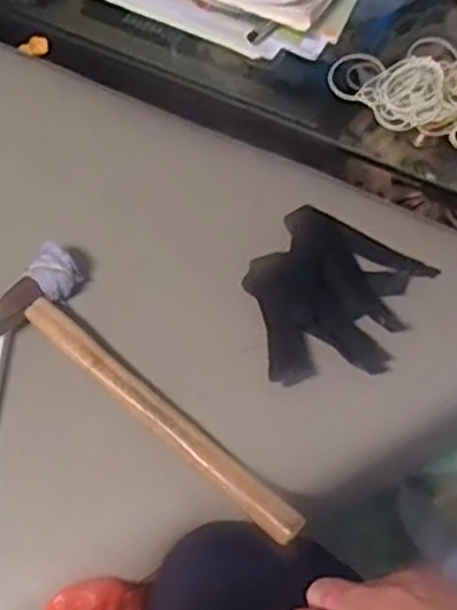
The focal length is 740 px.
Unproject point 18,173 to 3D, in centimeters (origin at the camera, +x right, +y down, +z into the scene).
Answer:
(-19.1, -11.7, 67.4)

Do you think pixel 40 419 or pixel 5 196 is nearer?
pixel 40 419

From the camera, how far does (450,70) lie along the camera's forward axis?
65.7 cm

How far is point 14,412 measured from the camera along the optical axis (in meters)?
0.55

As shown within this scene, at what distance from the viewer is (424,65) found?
2.132 feet

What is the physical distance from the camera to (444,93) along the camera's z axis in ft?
2.11

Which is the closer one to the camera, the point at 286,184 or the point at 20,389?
the point at 20,389

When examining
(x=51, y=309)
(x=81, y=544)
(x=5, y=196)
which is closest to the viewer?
(x=81, y=544)

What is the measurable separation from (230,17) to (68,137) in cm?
17.3

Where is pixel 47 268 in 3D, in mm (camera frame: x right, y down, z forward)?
(-145, -27, 585)

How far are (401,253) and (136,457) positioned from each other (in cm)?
28.1

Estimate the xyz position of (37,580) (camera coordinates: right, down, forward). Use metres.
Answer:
(-0.139, 0.201, 0.505)

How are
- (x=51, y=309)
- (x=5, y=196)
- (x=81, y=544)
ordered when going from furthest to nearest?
(x=5, y=196) > (x=51, y=309) > (x=81, y=544)

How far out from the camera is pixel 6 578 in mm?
500

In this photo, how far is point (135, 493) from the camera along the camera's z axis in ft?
1.74

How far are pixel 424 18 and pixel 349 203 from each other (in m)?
0.53

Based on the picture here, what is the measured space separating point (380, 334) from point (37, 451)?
282 mm

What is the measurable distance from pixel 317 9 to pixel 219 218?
193 millimetres

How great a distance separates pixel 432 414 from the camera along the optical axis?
586mm

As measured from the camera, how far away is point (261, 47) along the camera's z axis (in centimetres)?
67.3

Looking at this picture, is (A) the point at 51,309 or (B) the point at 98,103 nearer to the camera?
(A) the point at 51,309

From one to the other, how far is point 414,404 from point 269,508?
5.72 inches

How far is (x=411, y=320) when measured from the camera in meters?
0.61
